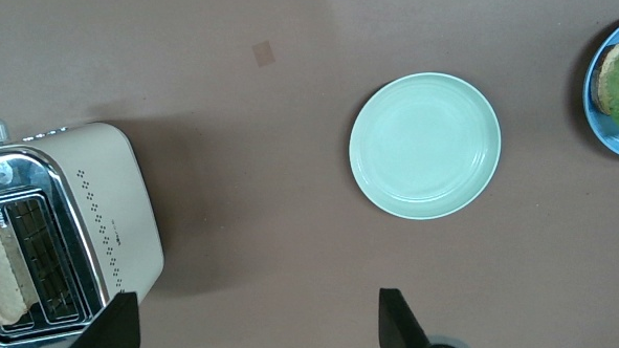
**Along the line the hand is pointing, how far ahead of the fingertips does the mint-green plate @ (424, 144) lie (mm)? Just the number.**
393

**Tell me the sideways offset of the toaster relative to the end effector. (Unit: mm) Just the number. Positive means right.**
-216

**how much sideways and how much vertical for the gripper to target the mint-green plate
(Unit: mm) Just the number. Use signs: + is right and up.**
(+197, +31)

